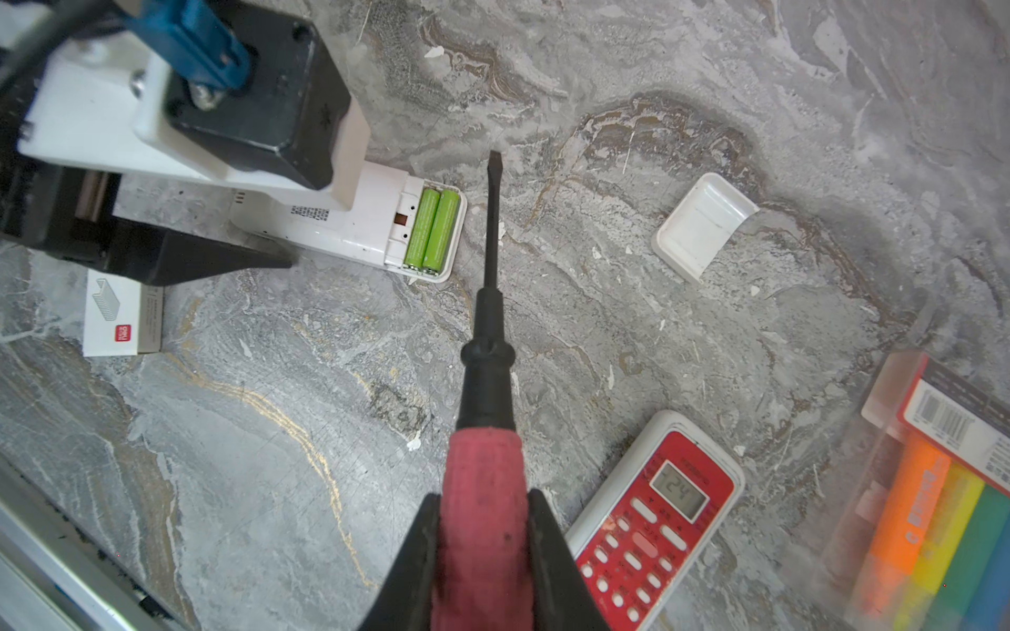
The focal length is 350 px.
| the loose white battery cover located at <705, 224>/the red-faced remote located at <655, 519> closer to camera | red-faced remote |
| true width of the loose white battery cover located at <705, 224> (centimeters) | 4 |
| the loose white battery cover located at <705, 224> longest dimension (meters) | 0.06 |
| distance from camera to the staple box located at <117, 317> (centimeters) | 19 |
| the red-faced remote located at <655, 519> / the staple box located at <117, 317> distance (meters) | 0.30 |
